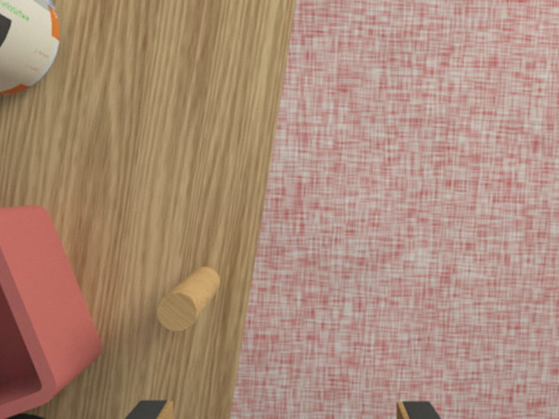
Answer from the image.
Which lies at a shorter distance from the camera: the cylinder near (188, 299) or pixel (216, 249)?
A. pixel (216, 249) B. the cylinder near (188, 299)
B
depth of pixel (334, 409)
A. 0.280 m B. 0.131 m
A
the camera and pixel (11, 182) less than 0.5 m apart?
A. No B. Yes
B
what depth is pixel (424, 206) at
A. 0.271 m B. 0.582 m C. 0.127 m D. 0.059 m
A
Let me know whether pixel (88, 388) is farther from the camera than 0.12 m.
A. No B. Yes
B
How far would I have to move to get from pixel (440, 208) to the cylinder near (188, 299) in a straight line?
A. 0.098 m B. 0.158 m
B
Using depth, how far is pixel (334, 409) from pixel (216, 249)?
A. 0.051 m B. 0.079 m C. 0.196 m D. 0.125 m
D
